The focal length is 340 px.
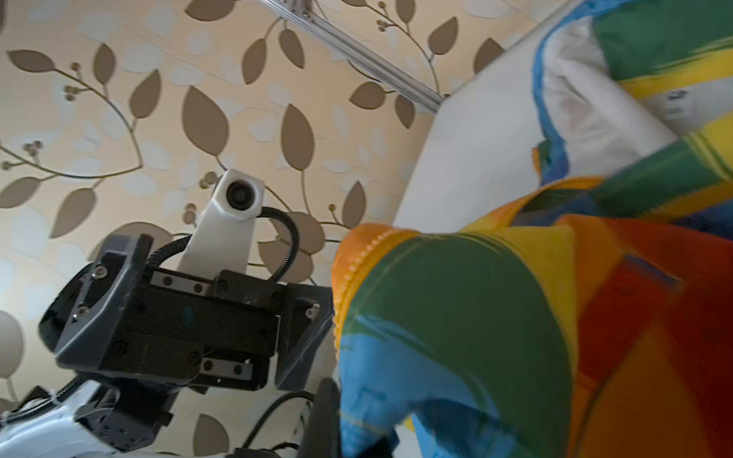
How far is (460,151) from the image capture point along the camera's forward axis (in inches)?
23.81

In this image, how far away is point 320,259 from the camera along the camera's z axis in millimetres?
785

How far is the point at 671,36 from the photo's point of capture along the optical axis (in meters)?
0.237

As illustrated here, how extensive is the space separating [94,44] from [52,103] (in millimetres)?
145

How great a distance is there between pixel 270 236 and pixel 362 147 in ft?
0.998

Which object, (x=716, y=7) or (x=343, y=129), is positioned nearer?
(x=716, y=7)

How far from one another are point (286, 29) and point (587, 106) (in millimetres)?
721

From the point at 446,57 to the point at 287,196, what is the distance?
18.13 inches

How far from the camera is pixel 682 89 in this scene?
24.8 cm

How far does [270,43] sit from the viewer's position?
772mm

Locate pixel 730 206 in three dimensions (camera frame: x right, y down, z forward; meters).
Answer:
(0.178, -0.011, 0.178)

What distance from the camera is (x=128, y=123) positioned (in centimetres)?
66.6

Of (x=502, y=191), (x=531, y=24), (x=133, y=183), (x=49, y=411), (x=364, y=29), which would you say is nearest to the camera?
(x=49, y=411)

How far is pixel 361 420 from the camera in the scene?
0.075 meters

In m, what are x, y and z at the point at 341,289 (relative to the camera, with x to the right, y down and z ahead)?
(-0.008, 0.016, 0.099)

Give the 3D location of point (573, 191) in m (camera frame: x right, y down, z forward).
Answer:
(0.133, -0.024, 0.227)

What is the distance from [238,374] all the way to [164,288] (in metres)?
0.077

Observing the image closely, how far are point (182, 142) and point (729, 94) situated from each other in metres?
0.798

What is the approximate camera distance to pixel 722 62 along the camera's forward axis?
0.228 metres

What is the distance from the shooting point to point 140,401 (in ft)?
0.876

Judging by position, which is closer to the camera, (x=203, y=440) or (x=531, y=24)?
(x=531, y=24)

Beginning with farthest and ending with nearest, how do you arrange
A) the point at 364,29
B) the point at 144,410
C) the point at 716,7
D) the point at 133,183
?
the point at 364,29 → the point at 133,183 → the point at 144,410 → the point at 716,7
